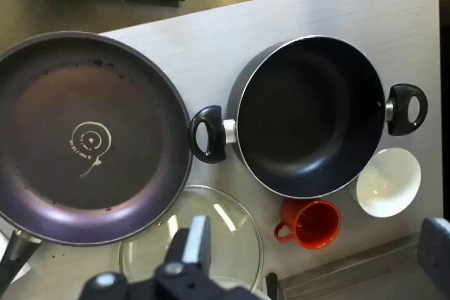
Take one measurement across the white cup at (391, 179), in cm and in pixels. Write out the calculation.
Actual size: about 13.8 cm
Endpoints: (366, 213), (411, 154)
Size in the image = sqrt((411 - 366)^2 + (213 - 154)^2) = 74 px
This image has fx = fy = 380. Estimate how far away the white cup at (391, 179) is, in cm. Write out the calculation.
Depth = focal length * actual size / size in the image = 380 * 13.8 / 74 = 70.9 cm
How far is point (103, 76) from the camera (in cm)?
57.5
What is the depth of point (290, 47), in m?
0.593
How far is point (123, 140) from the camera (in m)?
0.607
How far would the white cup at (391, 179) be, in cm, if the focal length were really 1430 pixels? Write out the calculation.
Depth = focal length * actual size / size in the image = 1430 * 13.8 / 74 = 266.7 cm
